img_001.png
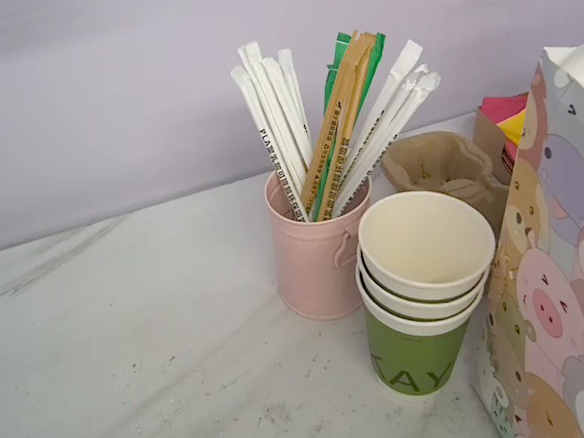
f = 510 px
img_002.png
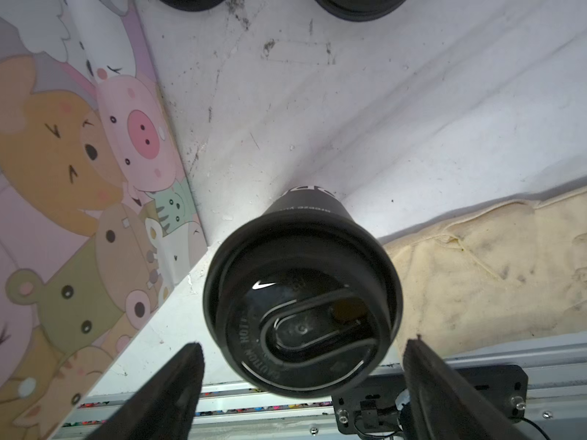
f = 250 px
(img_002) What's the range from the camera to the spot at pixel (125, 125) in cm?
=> 15.0 cm
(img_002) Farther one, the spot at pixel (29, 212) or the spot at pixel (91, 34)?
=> the spot at pixel (91, 34)
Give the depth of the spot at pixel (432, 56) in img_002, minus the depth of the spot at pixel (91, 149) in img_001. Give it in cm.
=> -44.2 cm
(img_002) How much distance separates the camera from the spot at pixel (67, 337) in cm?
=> 10.2 cm
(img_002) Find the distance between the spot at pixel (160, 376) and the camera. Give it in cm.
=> 7.7 cm
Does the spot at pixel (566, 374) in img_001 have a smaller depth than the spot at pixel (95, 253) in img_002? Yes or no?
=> no
